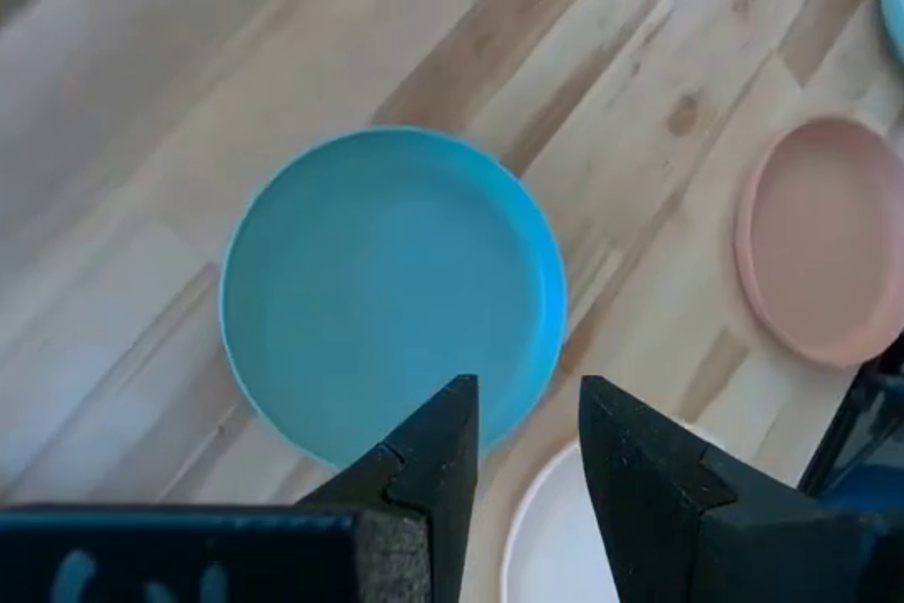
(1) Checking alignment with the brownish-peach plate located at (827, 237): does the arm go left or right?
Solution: Right
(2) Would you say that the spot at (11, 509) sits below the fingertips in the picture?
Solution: Yes
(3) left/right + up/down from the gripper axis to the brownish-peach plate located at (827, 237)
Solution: Right 258 millimeters and down 38 millimeters
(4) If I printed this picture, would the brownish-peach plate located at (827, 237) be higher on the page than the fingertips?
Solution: Yes
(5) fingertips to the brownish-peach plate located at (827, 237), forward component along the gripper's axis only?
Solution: About 322 millimeters
